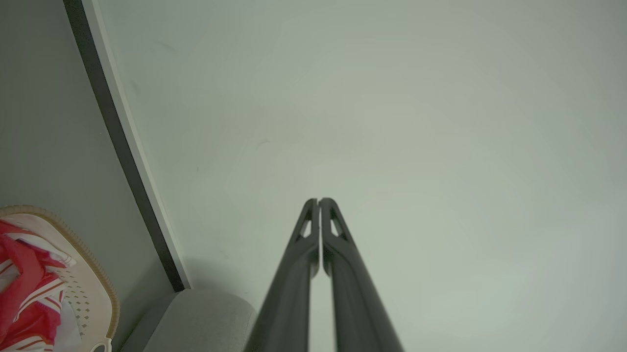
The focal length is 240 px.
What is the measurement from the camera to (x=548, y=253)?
72.0cm

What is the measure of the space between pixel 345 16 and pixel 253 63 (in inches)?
8.03

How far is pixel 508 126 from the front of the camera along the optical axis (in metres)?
0.55

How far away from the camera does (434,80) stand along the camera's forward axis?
1.654 feet

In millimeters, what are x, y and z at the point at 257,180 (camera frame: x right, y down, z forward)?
(-147, -15, 623)

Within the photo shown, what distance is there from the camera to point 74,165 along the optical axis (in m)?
0.47

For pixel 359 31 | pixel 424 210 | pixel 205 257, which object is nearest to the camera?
pixel 359 31

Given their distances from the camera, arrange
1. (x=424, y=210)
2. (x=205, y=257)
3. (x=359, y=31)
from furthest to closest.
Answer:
(x=205, y=257), (x=424, y=210), (x=359, y=31)

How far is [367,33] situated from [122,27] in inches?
19.46

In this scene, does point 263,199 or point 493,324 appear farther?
point 493,324

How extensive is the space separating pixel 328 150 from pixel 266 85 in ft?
0.67

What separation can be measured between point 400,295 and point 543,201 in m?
0.51

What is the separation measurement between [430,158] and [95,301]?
752 millimetres

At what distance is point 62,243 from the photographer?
344 millimetres

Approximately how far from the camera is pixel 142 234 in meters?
0.68

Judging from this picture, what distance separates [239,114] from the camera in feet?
1.78

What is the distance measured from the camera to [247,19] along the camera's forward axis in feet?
1.50

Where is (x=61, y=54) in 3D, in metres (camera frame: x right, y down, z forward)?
(-0.497, -0.259, 0.435)

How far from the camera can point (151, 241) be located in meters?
0.71

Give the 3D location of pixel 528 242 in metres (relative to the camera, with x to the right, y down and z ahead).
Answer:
(0.647, 0.170, 0.702)

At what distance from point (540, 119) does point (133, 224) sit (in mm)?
1057

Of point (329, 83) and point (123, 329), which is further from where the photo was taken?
point (123, 329)

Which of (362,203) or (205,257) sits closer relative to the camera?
(362,203)
